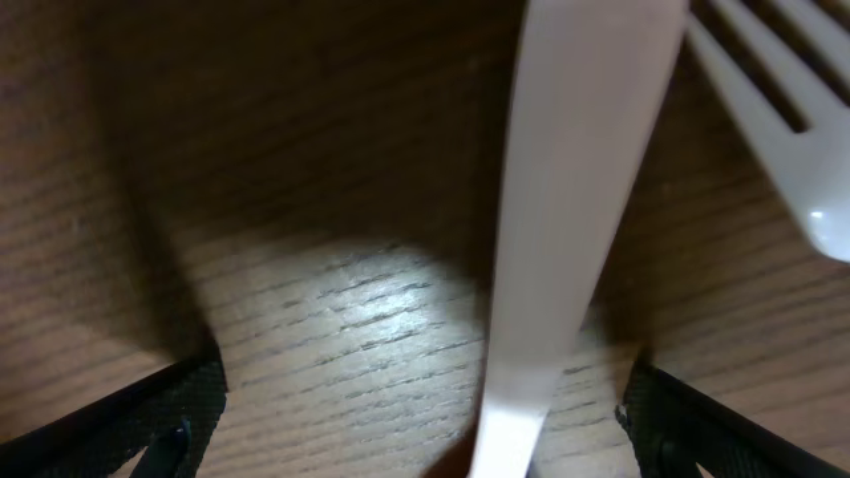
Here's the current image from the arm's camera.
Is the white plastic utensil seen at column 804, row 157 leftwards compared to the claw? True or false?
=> false
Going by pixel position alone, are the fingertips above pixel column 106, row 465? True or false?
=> true
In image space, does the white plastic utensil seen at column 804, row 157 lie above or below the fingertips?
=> above
